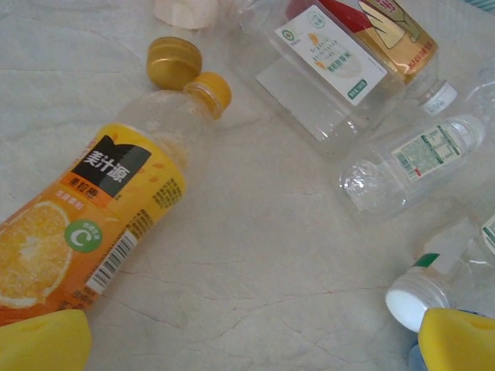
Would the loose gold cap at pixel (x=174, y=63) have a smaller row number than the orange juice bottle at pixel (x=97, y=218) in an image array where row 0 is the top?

yes

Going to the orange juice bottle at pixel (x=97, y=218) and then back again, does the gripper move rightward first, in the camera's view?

no

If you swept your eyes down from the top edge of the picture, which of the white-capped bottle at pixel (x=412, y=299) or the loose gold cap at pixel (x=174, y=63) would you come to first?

the loose gold cap

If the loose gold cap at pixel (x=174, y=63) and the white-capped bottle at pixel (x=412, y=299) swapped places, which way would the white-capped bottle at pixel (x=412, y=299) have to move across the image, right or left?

left

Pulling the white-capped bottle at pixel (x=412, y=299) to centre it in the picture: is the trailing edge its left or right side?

right

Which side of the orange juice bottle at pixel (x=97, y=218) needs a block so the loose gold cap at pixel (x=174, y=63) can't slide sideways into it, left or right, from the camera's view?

right

